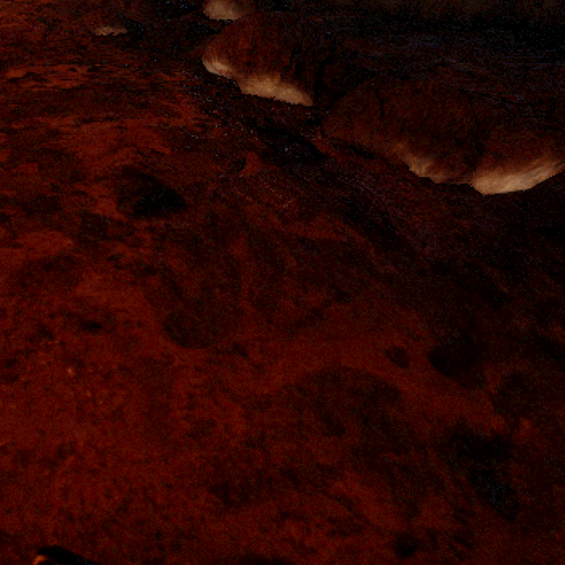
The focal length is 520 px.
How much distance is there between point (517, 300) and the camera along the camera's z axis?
2.93 feet

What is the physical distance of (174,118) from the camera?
1047mm

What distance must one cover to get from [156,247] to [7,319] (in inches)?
8.3

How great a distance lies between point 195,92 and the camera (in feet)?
3.87

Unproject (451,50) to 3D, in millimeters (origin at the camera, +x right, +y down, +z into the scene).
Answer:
(508, -717, 1630)

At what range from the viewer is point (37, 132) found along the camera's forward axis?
0.89m

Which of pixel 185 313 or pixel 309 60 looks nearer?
pixel 185 313

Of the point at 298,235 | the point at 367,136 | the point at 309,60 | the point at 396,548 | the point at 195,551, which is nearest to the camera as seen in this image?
the point at 195,551

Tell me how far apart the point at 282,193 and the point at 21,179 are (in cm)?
42

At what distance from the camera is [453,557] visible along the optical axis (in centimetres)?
55

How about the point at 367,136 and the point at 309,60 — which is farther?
the point at 309,60

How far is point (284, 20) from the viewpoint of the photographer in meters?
1.20

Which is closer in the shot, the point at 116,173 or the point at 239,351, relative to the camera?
the point at 239,351

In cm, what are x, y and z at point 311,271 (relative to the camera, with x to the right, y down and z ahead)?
(4, -2, 76)

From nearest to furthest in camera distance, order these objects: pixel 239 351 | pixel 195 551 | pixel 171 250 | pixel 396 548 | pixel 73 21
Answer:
pixel 195 551
pixel 396 548
pixel 239 351
pixel 171 250
pixel 73 21

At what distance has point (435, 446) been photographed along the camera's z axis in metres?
0.64

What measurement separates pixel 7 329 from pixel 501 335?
691mm

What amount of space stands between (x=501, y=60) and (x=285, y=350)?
1.35m

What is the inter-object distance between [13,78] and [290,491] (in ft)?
3.81

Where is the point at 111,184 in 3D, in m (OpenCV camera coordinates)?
(-0.27, -0.16, 0.78)

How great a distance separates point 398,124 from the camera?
106 cm

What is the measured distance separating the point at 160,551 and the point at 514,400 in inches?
20.0

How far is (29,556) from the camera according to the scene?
1.40 feet
